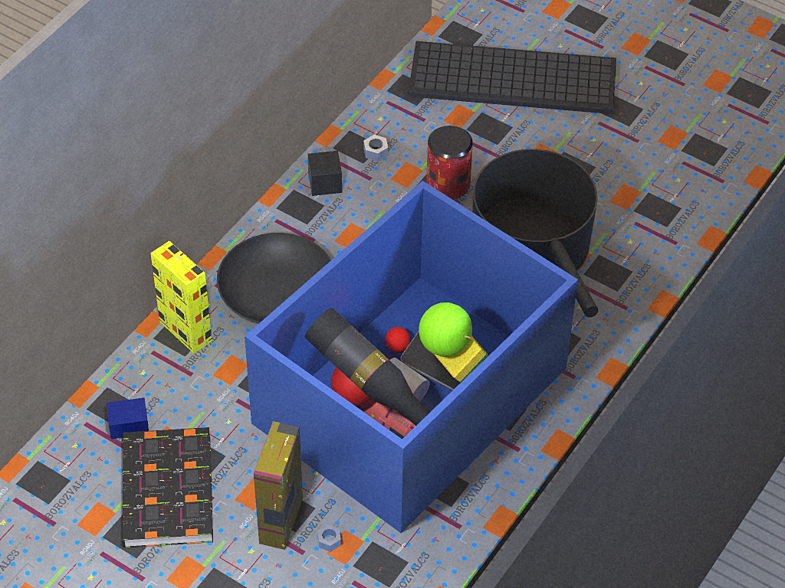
The estimated depth of the keyboard at (513,77) from the camera is eleven feet.
Of the pot at (542,207) and the box at (278,485), the one nearer the lens is the box.
From the viewpoint of this photo, the surface at (446,354) is ten feet away.
